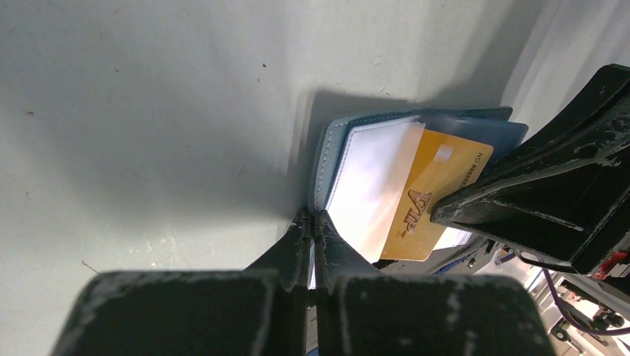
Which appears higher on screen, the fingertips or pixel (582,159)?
pixel (582,159)

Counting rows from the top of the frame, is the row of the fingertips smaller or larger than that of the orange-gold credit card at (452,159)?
larger

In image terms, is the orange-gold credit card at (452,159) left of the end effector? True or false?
false

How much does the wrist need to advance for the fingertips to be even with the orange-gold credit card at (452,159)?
approximately 38mm

